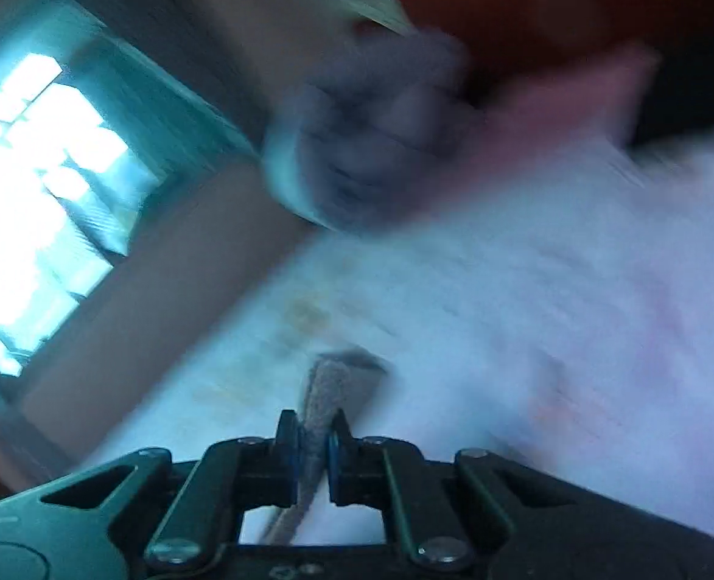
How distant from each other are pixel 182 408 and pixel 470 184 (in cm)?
71.4

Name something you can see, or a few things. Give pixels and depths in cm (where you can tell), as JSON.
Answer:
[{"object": "window", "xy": [0, 204]}, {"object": "bed sheet", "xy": [567, 326], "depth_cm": 31.1}]

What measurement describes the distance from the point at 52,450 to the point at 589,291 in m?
2.055

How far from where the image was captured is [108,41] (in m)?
1.566

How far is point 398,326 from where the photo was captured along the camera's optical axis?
1.661 feet

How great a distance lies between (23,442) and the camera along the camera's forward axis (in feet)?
4.760

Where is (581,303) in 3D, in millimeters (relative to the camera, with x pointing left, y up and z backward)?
(-173, -8, -319)

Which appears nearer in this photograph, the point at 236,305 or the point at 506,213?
the point at 506,213

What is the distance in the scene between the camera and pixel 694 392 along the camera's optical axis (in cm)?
19.3

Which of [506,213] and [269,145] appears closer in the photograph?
[506,213]

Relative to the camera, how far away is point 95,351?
5.401ft

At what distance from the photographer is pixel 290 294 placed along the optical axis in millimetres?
973

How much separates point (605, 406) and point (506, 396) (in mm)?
78

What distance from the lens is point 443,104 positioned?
2.964 feet

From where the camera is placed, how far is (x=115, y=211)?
5.647 ft

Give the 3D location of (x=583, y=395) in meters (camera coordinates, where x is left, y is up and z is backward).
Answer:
(-0.143, -0.063, -0.253)

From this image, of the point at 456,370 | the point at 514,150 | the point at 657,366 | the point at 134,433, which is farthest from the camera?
the point at 134,433

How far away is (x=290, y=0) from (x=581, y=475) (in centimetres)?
172.9
